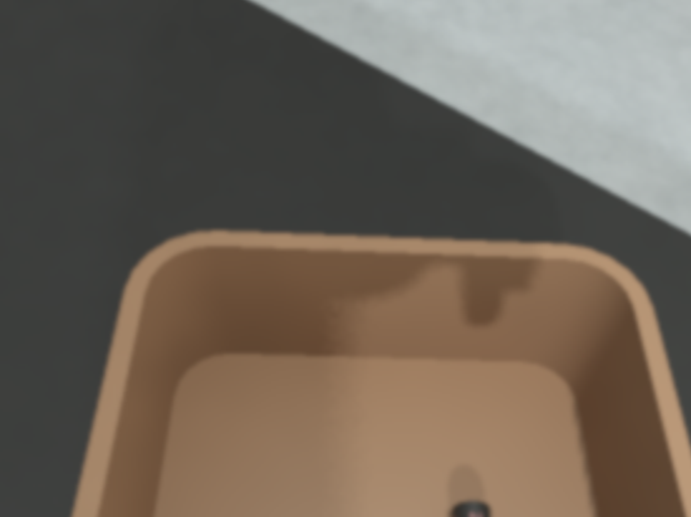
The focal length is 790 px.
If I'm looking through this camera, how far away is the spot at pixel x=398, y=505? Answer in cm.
approx. 30.1 cm

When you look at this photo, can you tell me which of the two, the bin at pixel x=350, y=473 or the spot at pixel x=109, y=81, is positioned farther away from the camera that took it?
the spot at pixel x=109, y=81

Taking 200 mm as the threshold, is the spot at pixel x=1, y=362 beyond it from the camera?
yes

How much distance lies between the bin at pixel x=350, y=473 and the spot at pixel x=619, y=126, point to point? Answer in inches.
approx. 58.0 in

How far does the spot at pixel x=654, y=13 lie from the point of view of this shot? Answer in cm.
approx. 187.6 cm

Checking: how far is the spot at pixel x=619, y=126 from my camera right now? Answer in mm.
approx. 1619 mm

